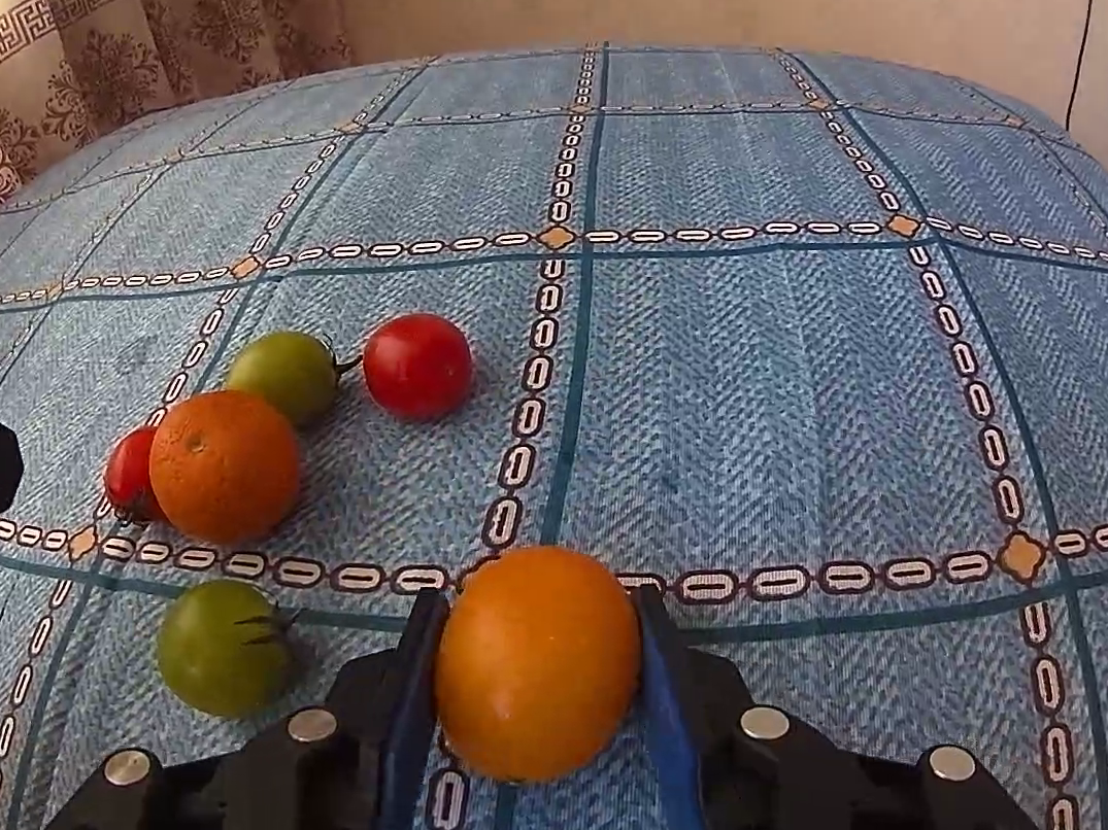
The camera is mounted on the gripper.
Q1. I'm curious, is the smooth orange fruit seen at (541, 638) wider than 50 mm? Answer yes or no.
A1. no

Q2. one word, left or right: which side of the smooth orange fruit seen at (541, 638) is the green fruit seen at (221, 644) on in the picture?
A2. left

